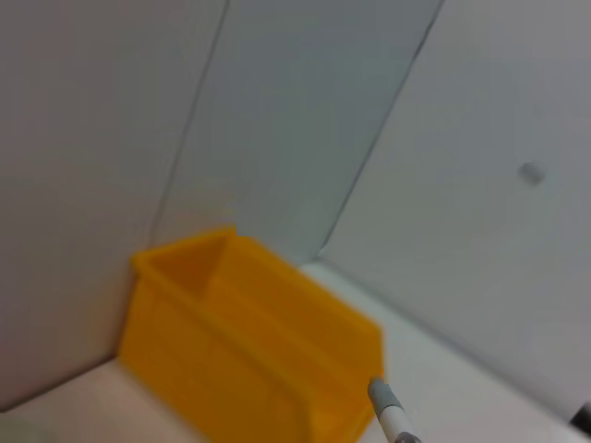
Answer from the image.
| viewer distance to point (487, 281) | 75.8 centimetres |
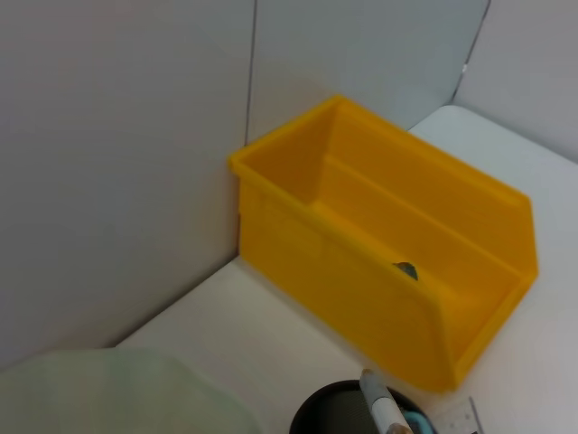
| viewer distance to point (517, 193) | 42.0 centimetres |
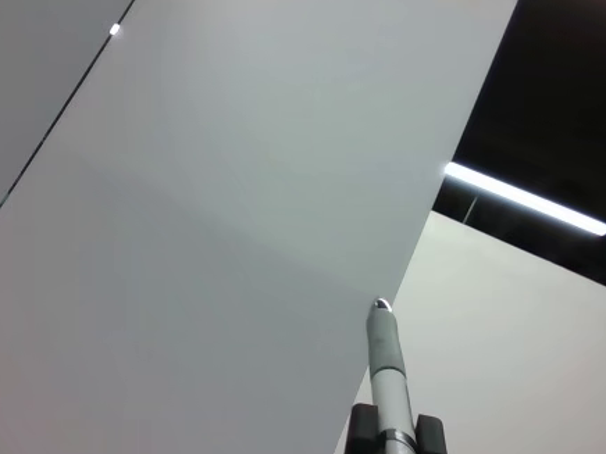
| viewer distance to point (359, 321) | 86.2 centimetres |
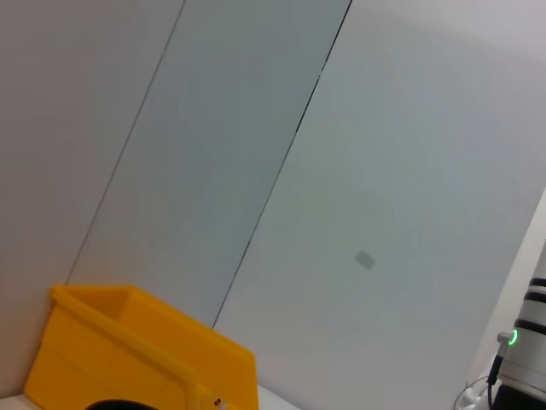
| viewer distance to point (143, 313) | 63.0 centimetres |
